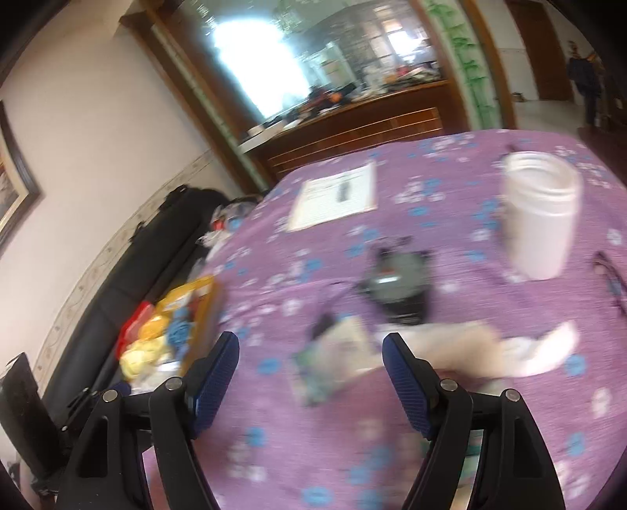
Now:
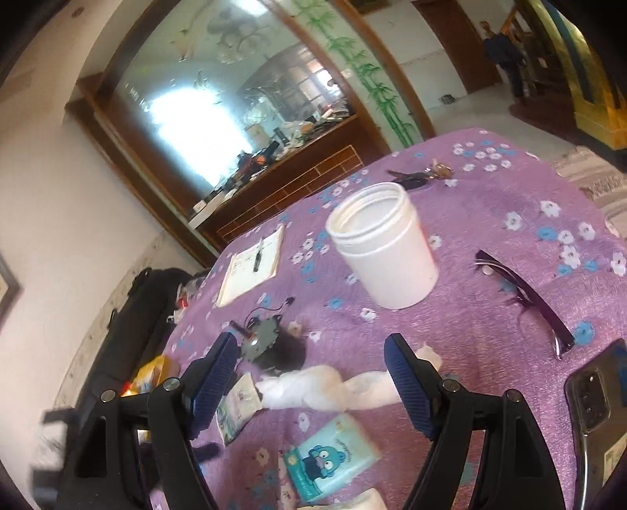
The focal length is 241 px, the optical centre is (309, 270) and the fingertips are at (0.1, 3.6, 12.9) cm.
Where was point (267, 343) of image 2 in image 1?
[413, 282]
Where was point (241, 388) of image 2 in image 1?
[343, 336]
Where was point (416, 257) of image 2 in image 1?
[564, 236]
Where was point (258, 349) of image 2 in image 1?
[402, 288]
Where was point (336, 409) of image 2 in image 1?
[489, 374]
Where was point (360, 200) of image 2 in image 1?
[523, 161]
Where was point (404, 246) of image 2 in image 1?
[566, 222]
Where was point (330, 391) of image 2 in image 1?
[487, 353]
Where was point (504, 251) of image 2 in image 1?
[613, 259]
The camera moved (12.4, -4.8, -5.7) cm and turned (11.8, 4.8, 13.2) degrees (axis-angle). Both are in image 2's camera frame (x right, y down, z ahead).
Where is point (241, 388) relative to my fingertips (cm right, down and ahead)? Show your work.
In image 1: (343, 336)
Lens distortion: too large to triangulate
Estimated depth ≈ 27.5 cm
Right of the camera ≈ -8.8 cm
Down from the camera ≈ 15.1 cm
From the fingertips = (right, down, depth) − fingertips = (-8.8, 15.1, 27.5) − (0.1, 3.6, 12.9) = (-8.9, 11.5, 14.6) cm
Between the fingers? no
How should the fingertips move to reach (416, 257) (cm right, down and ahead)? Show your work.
In image 1: (564, 236)
Lens distortion: too large to triangulate
Estimated depth ≈ 20.5 cm
Right of the camera ≈ 9.8 cm
Down from the camera ≈ -1.2 cm
From the fingertips = (right, down, depth) − fingertips = (9.8, -1.2, 20.5) − (0.1, 3.6, 12.9) = (9.7, -4.8, 7.6) cm
Between the fingers? no
